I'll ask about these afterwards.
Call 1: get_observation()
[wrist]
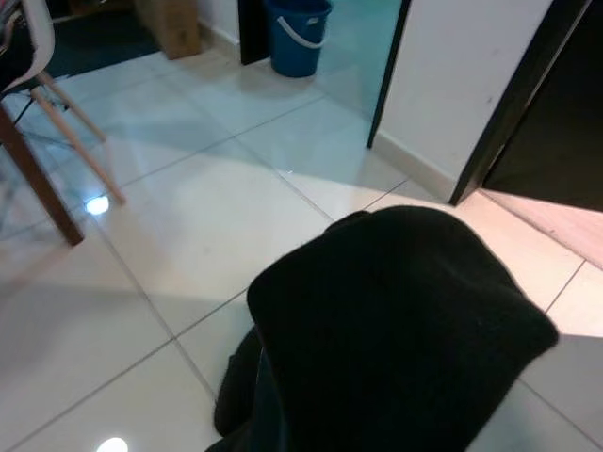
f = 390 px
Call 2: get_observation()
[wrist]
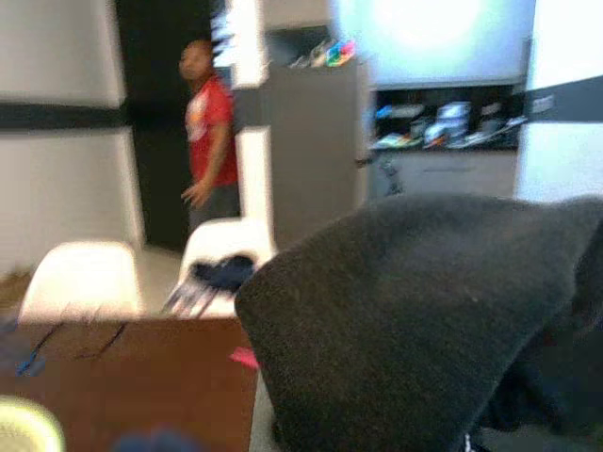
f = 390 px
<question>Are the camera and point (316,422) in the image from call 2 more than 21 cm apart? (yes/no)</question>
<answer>no</answer>
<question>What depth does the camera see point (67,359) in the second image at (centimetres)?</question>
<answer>By my estimate, point (67,359) in the second image is 68.9 cm from the camera.</answer>
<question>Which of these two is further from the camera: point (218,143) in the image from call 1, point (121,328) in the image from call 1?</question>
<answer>Of point (218,143) in the image from call 1 and point (121,328) in the image from call 1, the one farther from the camera is point (218,143) in the image from call 1.</answer>
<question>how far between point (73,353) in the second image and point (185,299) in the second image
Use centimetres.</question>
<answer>As the crow flies, point (73,353) in the second image to point (185,299) in the second image is 42.6 cm.</answer>
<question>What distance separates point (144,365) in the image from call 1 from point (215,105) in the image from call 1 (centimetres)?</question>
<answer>The actual distance between point (144,365) in the image from call 1 and point (215,105) in the image from call 1 is close to 103.5 cm.</answer>
